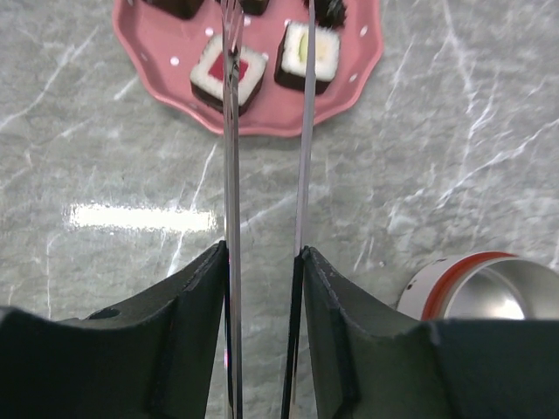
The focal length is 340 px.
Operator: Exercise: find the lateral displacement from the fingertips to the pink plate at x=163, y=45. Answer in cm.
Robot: left: 7.9
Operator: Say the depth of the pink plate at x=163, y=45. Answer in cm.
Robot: 24.5
